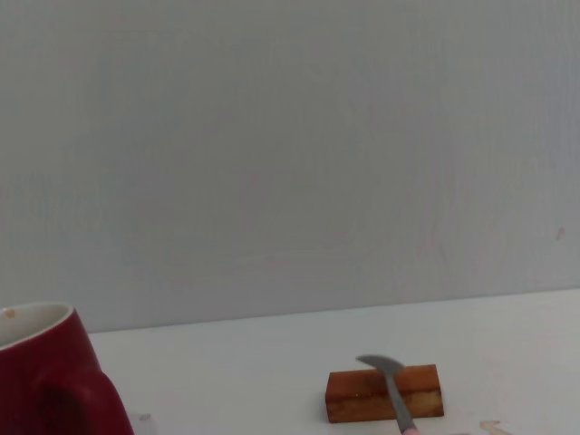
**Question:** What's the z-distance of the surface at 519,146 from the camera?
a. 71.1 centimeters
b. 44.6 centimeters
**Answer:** b

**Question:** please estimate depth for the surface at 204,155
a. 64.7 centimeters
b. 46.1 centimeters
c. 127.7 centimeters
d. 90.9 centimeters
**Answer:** b

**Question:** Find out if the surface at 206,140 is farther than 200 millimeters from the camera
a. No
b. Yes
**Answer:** b

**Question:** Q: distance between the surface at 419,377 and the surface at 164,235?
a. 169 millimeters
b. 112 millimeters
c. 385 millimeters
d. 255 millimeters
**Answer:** d

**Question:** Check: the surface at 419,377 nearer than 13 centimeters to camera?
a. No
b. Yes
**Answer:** a

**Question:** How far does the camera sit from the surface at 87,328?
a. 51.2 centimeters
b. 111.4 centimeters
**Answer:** a

